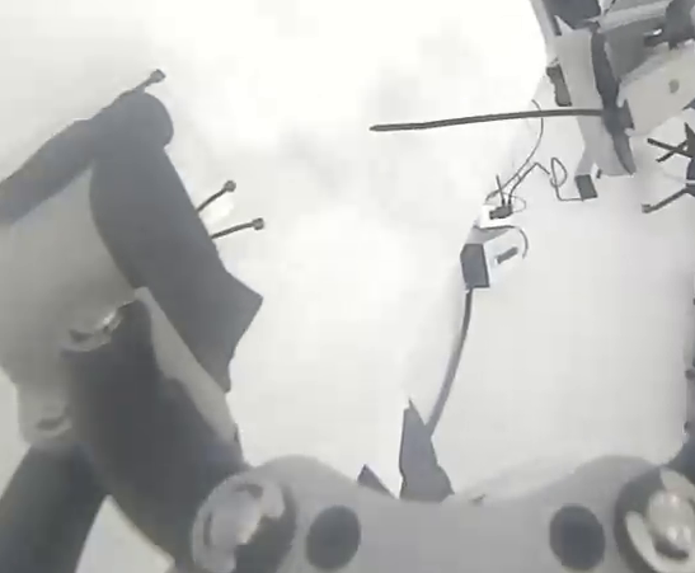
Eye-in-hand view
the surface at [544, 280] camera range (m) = 2.224
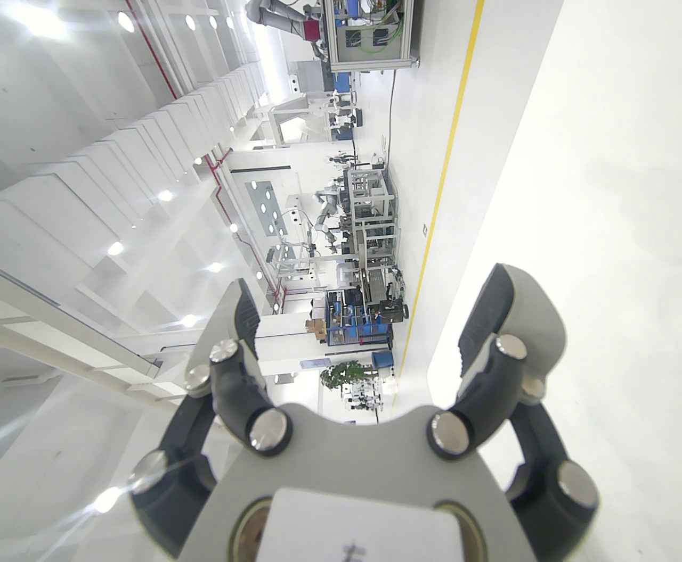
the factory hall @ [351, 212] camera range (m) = 4.106
